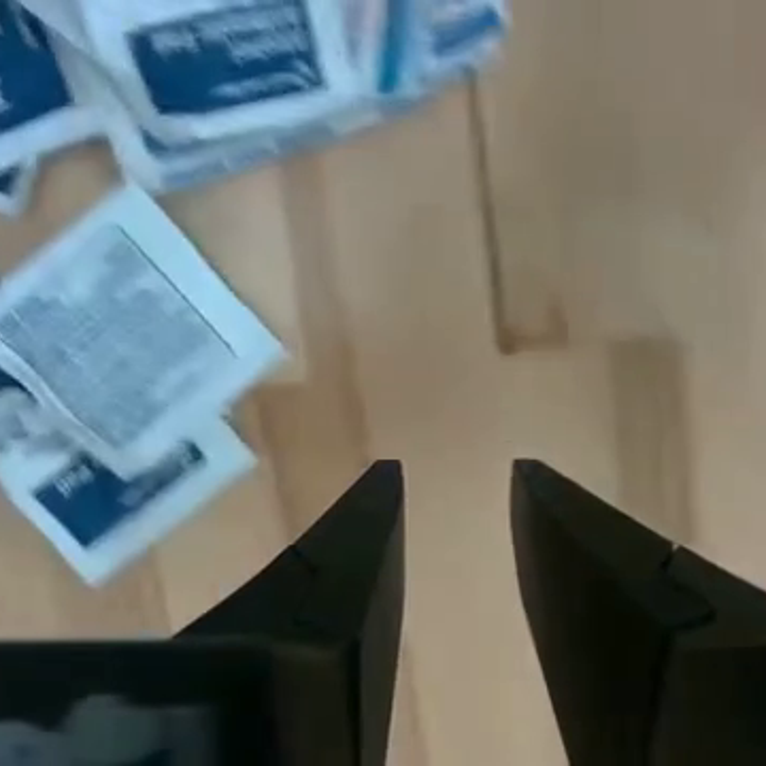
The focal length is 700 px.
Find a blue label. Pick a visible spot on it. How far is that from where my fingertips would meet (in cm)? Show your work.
Where the fingertips would meet: pixel (476, 504), depth: about 10.9 cm
Blue label: pixel (224, 60), depth: about 14.2 cm
Forward = object depth - fingertip depth = 14.2 - 10.9 = 3.3 cm
Right of the fingertips: about -4.8 cm
Down from the fingertips: about -8.4 cm
Total distance = sqrt(forward^2 + right^2 + down^2) = sqrt(3.3^2 + (-4.8)^2 + (-8.4)^2) = 10.2 cm
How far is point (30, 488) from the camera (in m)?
0.163
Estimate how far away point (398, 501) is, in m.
0.091
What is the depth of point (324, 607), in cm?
6.3
